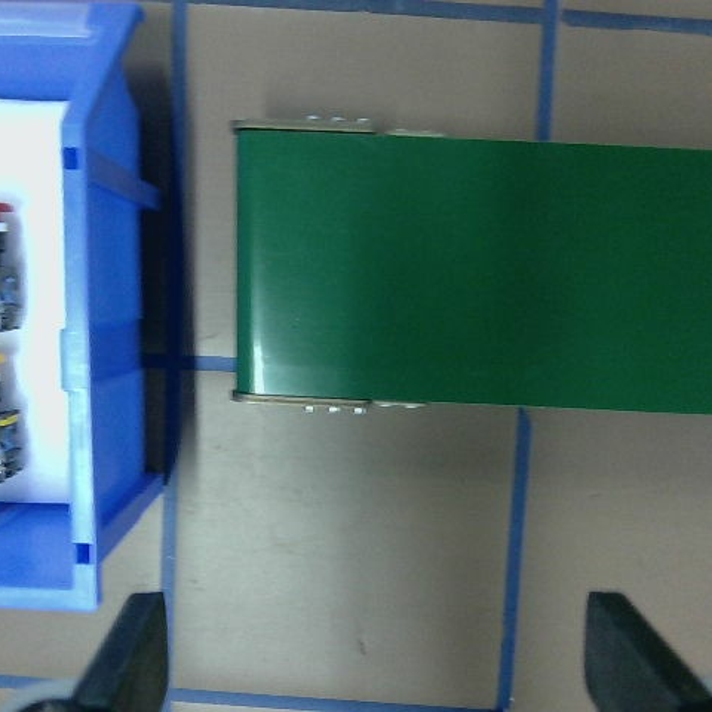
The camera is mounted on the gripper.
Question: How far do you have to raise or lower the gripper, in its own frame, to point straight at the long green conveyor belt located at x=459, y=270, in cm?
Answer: Up 8.1 centimetres.

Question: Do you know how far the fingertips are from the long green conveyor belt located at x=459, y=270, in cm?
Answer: About 26.5 centimetres.

